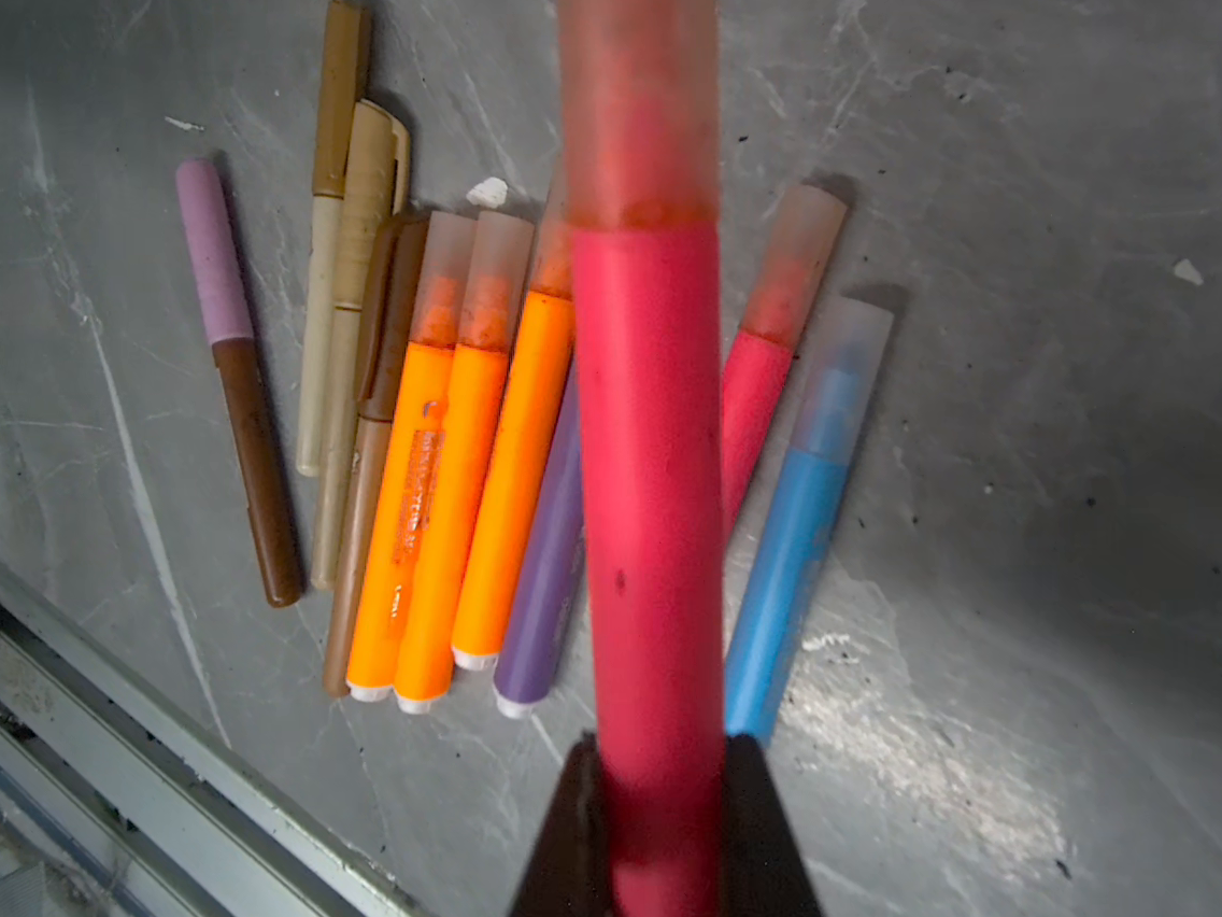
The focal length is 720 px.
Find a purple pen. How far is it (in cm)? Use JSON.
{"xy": [549, 579], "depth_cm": 19.1}
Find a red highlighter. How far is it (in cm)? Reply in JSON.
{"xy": [814, 211], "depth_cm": 17.7}
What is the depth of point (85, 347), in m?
0.264
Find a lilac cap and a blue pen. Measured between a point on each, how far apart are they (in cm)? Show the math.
Lilac cap: pixel (204, 215), depth ≈ 23.3 cm
Blue pen: pixel (850, 337), depth ≈ 17.3 cm
Difference across the image ≈ 19.7 cm
Depth difference = 23.3 − 17.3 = 6.0 cm
Straight-line distance = √(difference across the image² + depth difference²) = √(19.7² + 6.0²) = 20.6 cm
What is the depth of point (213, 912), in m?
0.238
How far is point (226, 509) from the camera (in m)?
0.241
